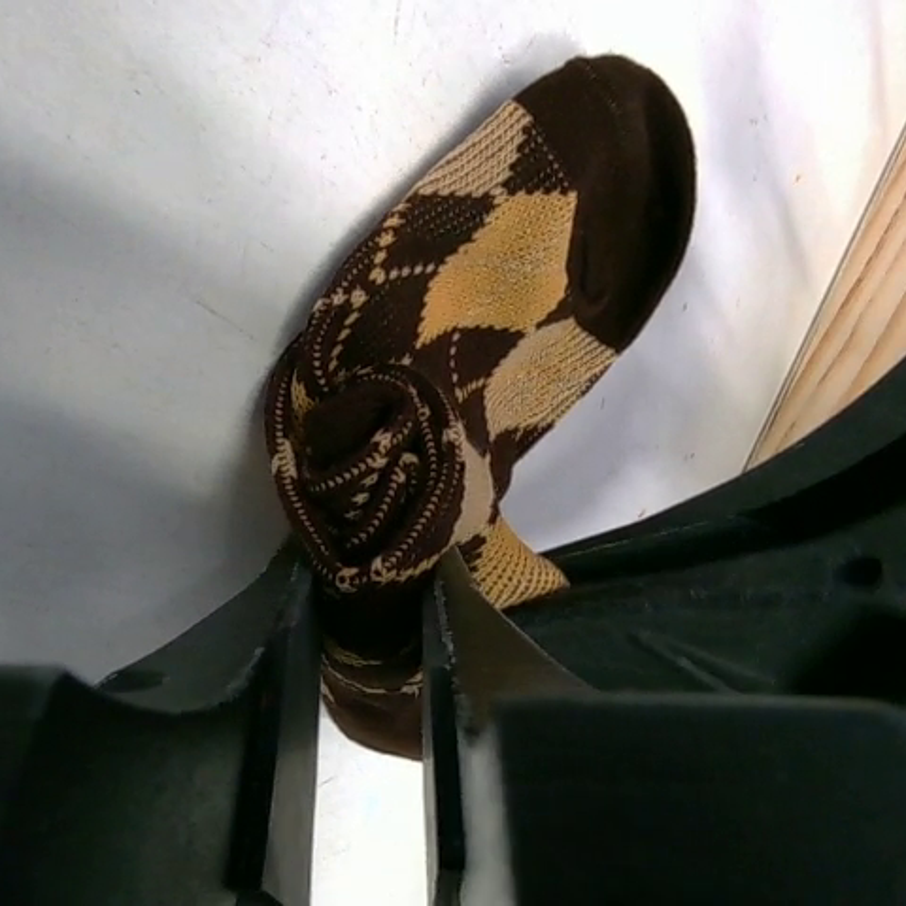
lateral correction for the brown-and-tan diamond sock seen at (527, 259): 0.031 m to the right
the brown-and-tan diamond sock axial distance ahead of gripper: 0.057 m
